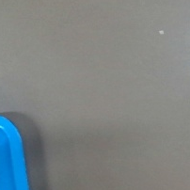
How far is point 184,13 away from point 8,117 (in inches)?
10.05

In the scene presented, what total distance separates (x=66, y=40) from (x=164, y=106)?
14.6cm

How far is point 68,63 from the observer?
0.470 meters

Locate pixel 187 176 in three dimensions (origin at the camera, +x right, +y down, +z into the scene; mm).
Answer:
(118, 104, 449)

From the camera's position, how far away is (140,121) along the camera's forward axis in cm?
45.7

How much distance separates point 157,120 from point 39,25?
18.7 cm

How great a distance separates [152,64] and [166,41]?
3.2cm

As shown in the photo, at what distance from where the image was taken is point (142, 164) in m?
0.457

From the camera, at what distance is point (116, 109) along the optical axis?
1.514 ft

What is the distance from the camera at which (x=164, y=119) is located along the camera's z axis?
453mm

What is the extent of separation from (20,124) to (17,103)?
2.6 cm

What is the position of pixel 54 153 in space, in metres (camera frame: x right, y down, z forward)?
(-0.051, 0.076, 0.473)

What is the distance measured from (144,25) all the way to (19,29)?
6.09 inches

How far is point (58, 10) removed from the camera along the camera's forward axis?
471 mm

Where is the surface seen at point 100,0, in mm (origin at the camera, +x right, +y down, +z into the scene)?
(9, -114, 463)

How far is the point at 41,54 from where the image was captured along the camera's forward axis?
1.555 feet

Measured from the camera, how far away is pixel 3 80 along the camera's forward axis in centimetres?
48.1

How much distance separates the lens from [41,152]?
476 millimetres
